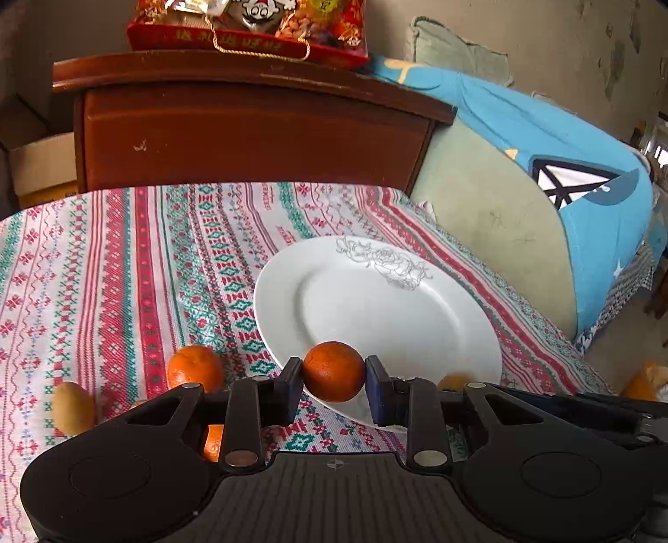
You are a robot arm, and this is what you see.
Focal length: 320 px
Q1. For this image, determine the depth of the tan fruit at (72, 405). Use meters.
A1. It's 0.114 meters away.

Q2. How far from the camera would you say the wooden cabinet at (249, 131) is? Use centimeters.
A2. It's roughly 31.1 centimeters from the lens.

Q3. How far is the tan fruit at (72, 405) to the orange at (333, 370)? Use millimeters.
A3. Roughly 139 millimeters in a straight line.

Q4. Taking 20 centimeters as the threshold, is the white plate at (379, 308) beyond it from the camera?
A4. Yes

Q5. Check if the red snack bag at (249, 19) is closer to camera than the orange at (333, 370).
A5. No

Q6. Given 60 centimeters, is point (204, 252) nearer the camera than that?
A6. Yes

